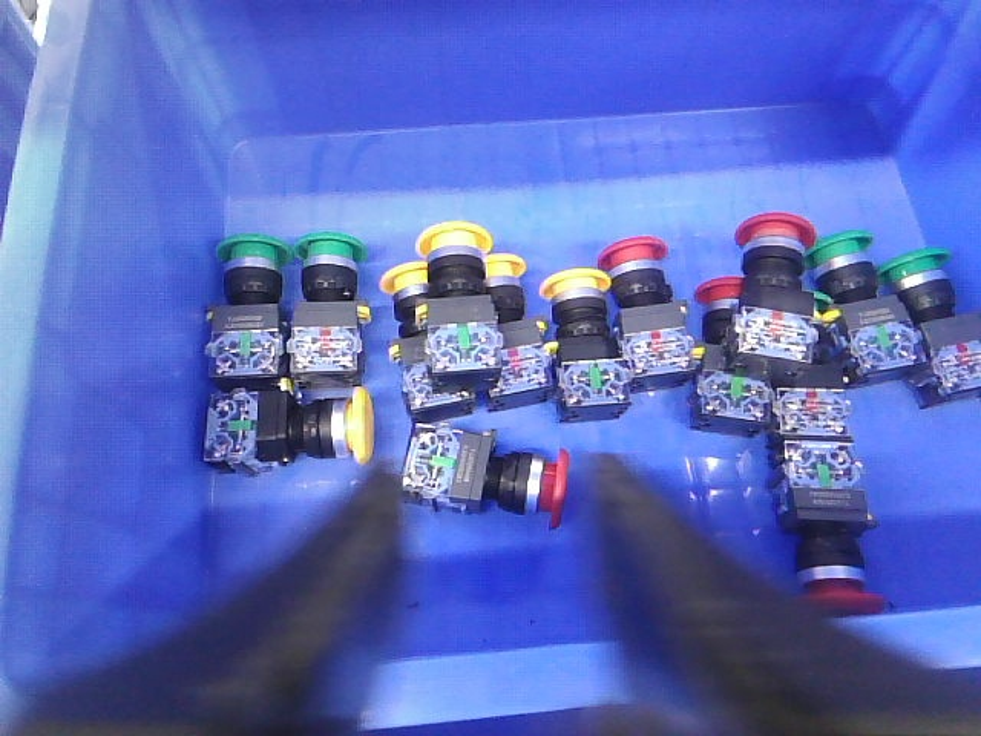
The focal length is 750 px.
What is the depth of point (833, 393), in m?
0.367
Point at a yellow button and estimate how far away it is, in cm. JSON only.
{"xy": [457, 230], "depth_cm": 36.8}
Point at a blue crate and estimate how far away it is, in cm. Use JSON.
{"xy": [577, 126], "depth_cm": 46.0}
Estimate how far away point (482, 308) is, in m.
0.352
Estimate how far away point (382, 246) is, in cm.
42.6
